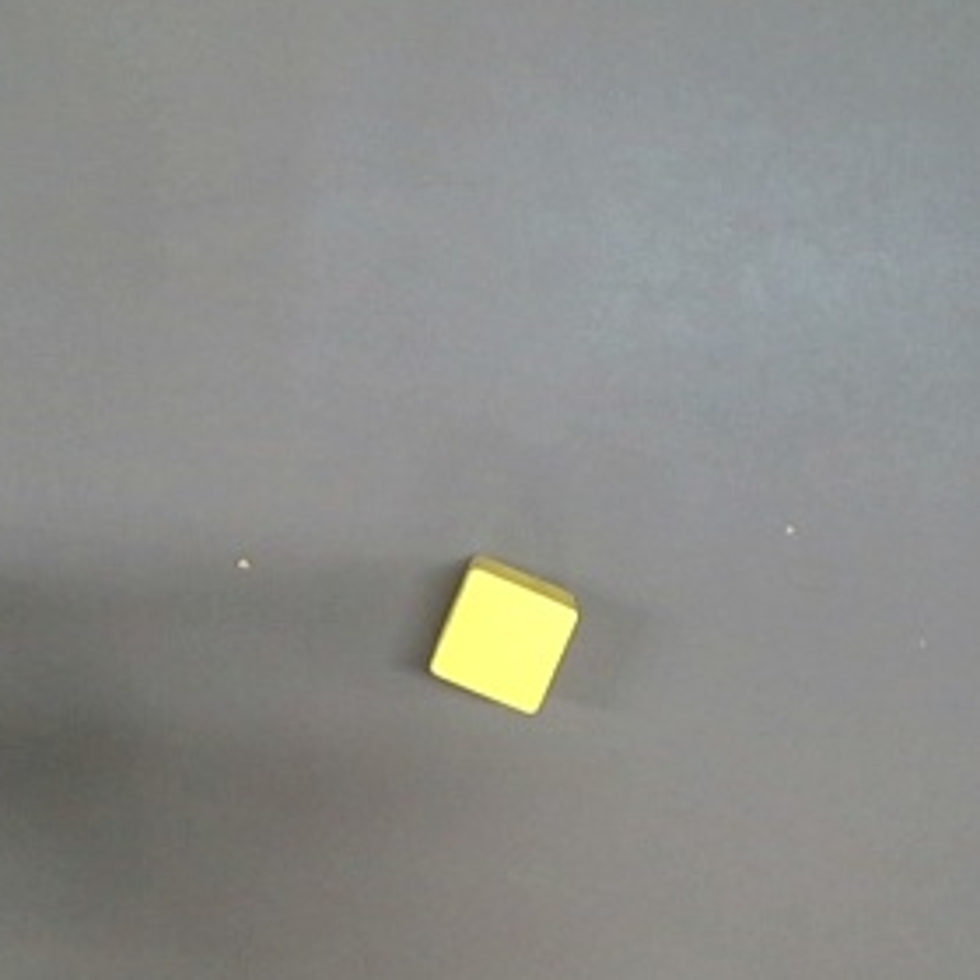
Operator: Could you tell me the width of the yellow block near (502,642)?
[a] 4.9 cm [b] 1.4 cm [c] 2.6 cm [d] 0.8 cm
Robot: a
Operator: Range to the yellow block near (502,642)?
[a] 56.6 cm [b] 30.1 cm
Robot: a
